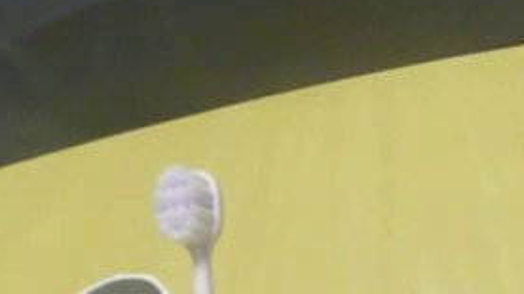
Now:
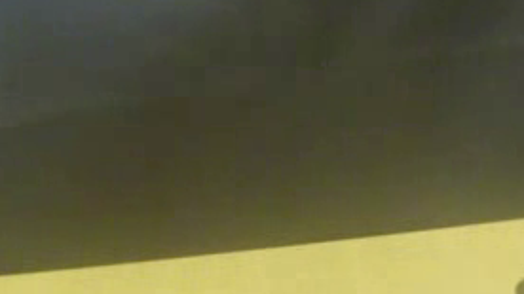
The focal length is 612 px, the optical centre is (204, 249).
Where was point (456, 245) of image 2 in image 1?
out of view
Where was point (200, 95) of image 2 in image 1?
out of view
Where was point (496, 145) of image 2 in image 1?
out of view
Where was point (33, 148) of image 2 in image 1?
out of view
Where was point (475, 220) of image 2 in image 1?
out of view
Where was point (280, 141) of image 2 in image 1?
out of view
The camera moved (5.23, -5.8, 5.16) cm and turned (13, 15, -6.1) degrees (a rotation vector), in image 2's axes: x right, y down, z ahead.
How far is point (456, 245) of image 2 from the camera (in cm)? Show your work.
Match in image 1: out of view, so can't triangulate
Depth: about 56.5 cm
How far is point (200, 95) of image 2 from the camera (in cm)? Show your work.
Match in image 1: out of view, so can't triangulate
Depth: about 57.1 cm
